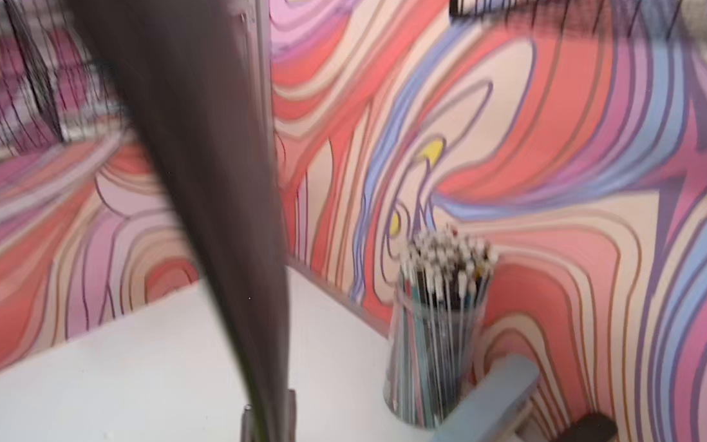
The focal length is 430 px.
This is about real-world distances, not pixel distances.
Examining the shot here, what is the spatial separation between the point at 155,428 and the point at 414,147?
419 millimetres

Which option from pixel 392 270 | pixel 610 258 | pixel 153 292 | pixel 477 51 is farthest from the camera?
pixel 153 292

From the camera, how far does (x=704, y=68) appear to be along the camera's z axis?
1.142 ft

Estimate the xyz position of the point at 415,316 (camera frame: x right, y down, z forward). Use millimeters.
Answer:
(56, 86, 419)

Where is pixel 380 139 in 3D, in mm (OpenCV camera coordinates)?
(29, -93, 563)

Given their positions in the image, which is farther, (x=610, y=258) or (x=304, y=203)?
(x=304, y=203)

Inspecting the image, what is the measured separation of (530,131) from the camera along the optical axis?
437 millimetres

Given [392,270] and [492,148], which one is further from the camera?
[392,270]

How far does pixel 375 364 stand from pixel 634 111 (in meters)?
0.35

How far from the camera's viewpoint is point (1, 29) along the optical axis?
42.5 cm

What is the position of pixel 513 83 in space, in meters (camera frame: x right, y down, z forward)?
(0.142, -0.116, 0.436)

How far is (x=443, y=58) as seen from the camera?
0.48 metres

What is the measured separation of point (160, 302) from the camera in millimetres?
611

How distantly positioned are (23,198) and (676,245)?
67.9cm

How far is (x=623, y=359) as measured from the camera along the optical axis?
0.43 meters

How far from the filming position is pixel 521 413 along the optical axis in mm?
474

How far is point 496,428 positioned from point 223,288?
17.18 inches

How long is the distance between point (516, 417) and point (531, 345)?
0.235 feet

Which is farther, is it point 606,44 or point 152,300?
point 152,300

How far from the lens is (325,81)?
0.60 metres

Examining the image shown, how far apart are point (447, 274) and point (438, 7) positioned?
253 mm

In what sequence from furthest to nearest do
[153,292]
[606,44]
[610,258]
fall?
[153,292]
[610,258]
[606,44]

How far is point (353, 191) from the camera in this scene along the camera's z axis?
61.8 cm
